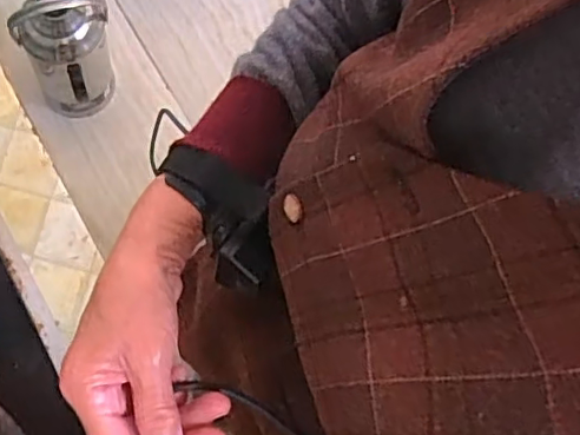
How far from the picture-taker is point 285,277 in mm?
373

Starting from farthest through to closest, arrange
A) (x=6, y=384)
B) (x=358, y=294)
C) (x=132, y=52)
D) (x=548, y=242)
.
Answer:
(x=132, y=52)
(x=6, y=384)
(x=358, y=294)
(x=548, y=242)

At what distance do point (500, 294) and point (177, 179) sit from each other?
0.197 metres

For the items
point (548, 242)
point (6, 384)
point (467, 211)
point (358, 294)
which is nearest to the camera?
point (548, 242)

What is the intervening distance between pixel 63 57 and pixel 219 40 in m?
0.493

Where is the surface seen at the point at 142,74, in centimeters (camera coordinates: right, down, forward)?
(-33.0, -31.8, 148.5)

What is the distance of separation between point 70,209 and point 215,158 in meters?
0.273

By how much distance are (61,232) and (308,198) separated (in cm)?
34.2

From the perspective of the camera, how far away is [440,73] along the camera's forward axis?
9.31 inches

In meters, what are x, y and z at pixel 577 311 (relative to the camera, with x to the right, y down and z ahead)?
(0.084, 0.027, 0.233)

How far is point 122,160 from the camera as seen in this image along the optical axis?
1.459m

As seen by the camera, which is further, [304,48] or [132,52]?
[132,52]

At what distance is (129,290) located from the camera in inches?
14.22

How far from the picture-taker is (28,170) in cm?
61.2

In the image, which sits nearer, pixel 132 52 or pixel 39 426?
pixel 39 426

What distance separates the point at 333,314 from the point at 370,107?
10.5cm

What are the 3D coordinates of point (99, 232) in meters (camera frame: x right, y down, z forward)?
(-0.411, 0.034, 1.452)

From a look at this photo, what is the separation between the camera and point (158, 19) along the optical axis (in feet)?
4.963

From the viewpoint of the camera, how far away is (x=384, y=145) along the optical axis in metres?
0.286

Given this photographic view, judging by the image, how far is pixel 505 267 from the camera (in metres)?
0.253

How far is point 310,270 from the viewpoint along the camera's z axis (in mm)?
351

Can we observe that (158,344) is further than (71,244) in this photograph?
No

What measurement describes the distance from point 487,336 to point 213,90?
134.2 centimetres
